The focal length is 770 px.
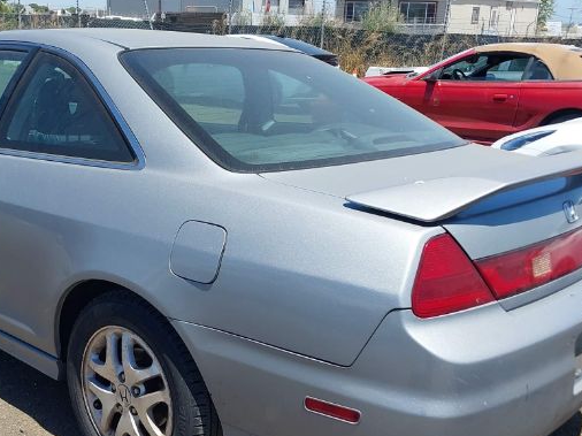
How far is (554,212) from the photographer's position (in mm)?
2501

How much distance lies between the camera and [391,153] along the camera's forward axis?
2.93 m

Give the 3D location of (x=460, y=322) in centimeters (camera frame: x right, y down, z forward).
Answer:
(46, 28, 211)

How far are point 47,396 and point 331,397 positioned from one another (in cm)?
181

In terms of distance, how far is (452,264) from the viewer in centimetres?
213

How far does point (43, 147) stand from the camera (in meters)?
3.00

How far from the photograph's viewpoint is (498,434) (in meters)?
2.17

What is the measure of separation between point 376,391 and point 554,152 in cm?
142

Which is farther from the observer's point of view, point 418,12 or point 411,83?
point 418,12

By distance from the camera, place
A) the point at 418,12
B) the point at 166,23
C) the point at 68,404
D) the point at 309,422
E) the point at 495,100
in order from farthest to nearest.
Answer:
the point at 418,12 > the point at 166,23 > the point at 495,100 > the point at 68,404 > the point at 309,422

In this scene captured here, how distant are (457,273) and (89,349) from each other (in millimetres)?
1390

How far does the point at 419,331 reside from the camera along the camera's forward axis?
80.4 inches

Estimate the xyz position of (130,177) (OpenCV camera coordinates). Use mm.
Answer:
(-557, -140, 2635)

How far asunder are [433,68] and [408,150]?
765cm

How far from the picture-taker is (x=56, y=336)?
2.88m

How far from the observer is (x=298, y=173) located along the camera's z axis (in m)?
2.54

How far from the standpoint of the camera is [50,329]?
288 centimetres

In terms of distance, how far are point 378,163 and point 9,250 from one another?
1464mm

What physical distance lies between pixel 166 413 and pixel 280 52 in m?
1.82

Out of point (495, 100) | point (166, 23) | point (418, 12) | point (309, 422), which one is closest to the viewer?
point (309, 422)

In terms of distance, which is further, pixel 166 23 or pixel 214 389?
pixel 166 23

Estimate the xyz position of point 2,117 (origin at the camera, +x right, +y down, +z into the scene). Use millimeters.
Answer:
(-1215, -423, 3171)

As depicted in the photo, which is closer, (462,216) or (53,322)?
(462,216)
